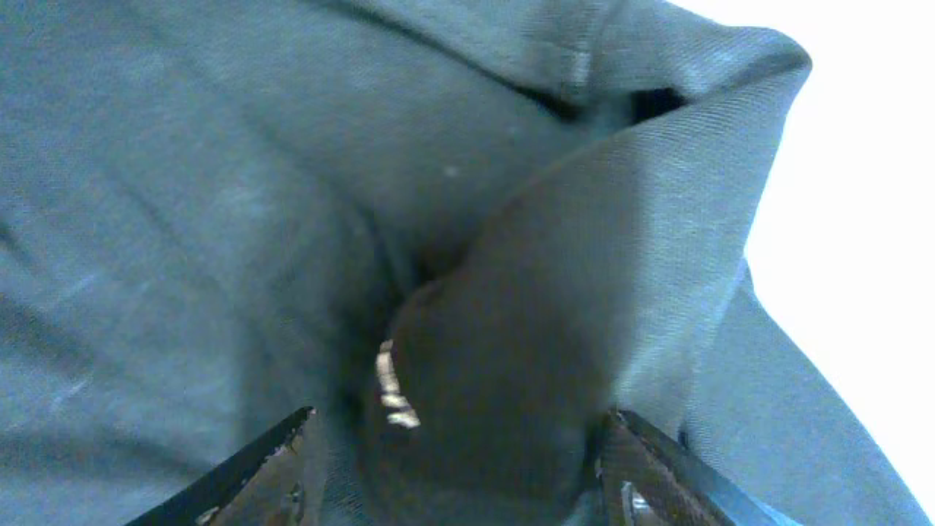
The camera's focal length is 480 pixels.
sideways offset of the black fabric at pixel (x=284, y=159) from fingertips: left: 5.2 cm
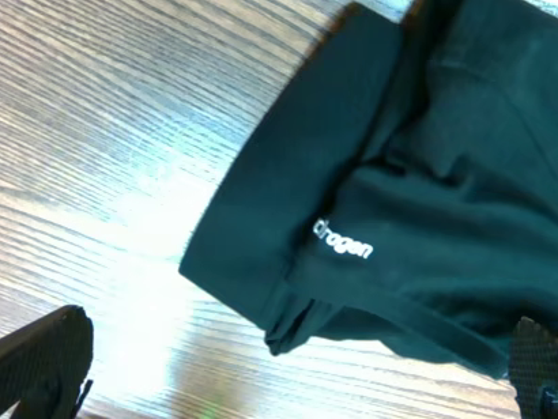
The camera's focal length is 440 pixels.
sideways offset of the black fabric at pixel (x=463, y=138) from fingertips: right: 7.4 cm
